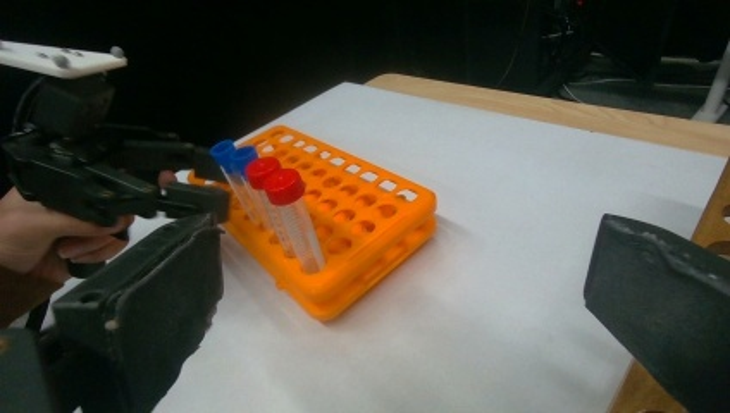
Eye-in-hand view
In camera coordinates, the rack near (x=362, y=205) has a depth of 12 in.
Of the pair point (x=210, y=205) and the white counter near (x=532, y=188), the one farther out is the white counter near (x=532, y=188).
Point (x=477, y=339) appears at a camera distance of 9 in.
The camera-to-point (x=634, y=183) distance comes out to 12 in.
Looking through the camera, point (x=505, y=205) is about 13 in away.
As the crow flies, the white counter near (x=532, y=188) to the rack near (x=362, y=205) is 6 in.
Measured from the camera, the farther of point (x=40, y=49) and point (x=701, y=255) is point (x=40, y=49).
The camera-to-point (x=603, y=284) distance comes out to 3 in.
